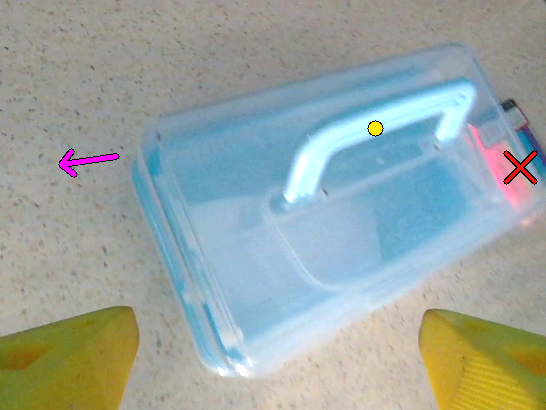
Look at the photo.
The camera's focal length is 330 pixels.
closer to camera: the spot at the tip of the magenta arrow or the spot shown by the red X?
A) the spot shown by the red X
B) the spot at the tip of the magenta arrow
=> B)
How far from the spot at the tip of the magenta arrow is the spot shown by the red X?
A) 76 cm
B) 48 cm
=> B)
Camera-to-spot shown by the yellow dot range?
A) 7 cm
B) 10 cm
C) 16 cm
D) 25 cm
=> C)
